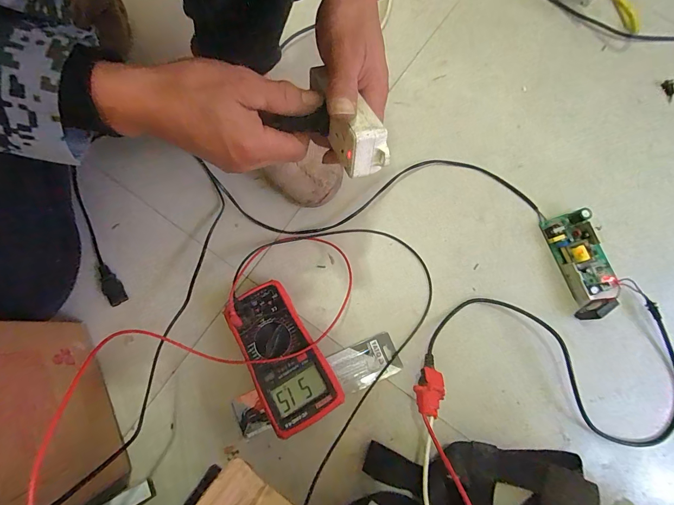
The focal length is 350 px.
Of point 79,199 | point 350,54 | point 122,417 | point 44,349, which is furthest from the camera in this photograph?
point 79,199

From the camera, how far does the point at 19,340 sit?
36.2 centimetres

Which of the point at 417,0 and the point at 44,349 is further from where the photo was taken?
the point at 417,0

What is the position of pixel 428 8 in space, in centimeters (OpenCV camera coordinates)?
(16.0, -43.1, 62.1)

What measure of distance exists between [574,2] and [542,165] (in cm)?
28.2

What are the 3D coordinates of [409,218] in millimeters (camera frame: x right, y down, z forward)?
(111, -52, 540)

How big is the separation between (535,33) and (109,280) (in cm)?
80.3

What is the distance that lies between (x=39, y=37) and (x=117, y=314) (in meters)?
0.359

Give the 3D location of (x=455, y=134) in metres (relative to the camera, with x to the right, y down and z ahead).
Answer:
(0.191, -0.193, 0.575)

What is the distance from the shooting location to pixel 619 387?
507mm

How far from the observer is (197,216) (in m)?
0.517

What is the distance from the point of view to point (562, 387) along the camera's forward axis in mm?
499

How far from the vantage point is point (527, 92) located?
23.52 inches

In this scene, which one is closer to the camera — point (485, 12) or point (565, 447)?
point (565, 447)

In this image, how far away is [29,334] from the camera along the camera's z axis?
37.7 centimetres

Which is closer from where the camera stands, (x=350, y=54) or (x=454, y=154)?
(x=350, y=54)

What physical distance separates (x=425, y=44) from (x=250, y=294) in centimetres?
51.0

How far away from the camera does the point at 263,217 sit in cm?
52.0

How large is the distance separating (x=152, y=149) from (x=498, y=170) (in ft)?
1.790

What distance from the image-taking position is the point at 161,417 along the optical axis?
45.9 cm

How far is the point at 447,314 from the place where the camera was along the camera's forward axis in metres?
0.510

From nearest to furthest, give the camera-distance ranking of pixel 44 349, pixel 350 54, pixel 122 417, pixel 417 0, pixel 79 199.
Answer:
pixel 350 54 → pixel 44 349 → pixel 122 417 → pixel 79 199 → pixel 417 0

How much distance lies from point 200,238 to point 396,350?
12.94 inches
